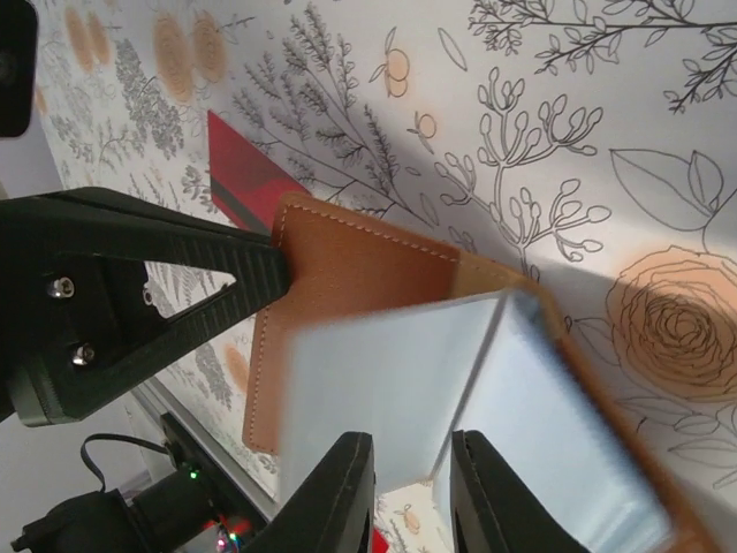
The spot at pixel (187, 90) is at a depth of 0.258 metres.
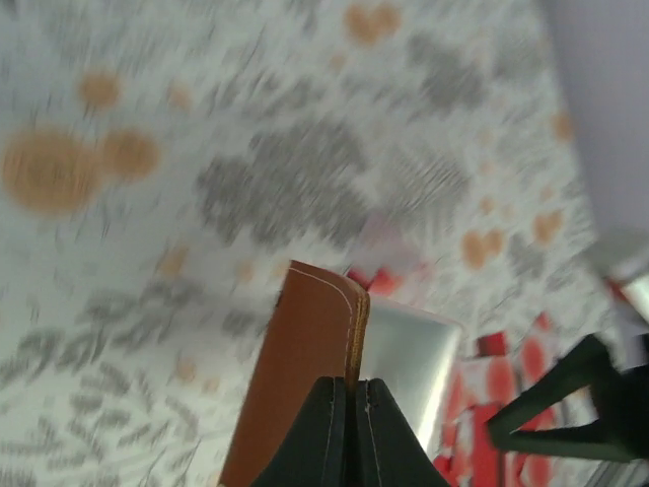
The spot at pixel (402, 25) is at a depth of 0.420 metres.
